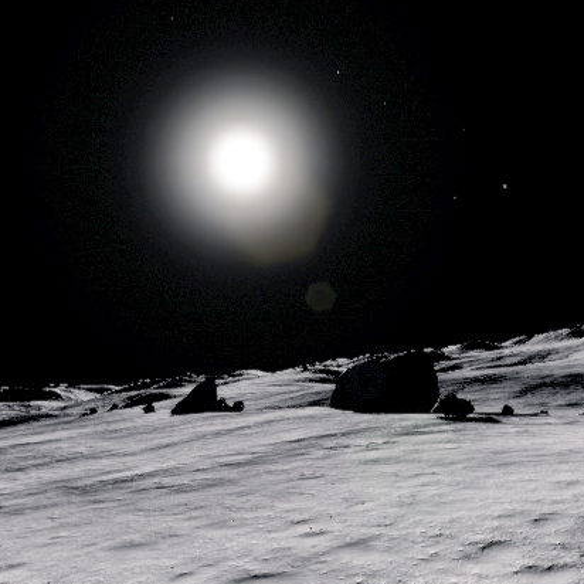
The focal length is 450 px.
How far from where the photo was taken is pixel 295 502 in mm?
10859

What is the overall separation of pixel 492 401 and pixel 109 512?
68109 millimetres

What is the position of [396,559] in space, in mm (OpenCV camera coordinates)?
(1524, 3927, 6110)

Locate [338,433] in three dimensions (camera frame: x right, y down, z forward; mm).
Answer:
(2691, 8170, 24790)

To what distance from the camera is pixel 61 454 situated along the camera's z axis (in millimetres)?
36351

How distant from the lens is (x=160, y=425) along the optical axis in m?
49.9

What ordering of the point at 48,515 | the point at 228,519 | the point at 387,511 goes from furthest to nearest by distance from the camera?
the point at 48,515
the point at 228,519
the point at 387,511

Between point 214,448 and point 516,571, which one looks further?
point 214,448

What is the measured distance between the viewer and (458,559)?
18.9ft

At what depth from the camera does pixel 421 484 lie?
35.3 ft

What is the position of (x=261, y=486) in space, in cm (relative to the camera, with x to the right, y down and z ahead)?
(-87, 604, 1344)

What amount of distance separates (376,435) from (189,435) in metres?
19.2

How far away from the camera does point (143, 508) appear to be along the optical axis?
12.9m

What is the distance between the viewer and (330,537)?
24.9 feet

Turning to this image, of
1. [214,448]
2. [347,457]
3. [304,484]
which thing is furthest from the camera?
[214,448]

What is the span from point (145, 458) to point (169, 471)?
24.2ft

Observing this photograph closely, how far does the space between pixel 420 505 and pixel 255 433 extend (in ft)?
75.5

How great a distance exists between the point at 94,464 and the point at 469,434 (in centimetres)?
2170

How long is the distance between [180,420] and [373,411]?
85.2 ft

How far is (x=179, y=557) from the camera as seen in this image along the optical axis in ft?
26.0

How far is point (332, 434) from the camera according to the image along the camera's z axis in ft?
80.5

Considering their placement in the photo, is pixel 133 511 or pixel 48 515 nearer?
pixel 133 511
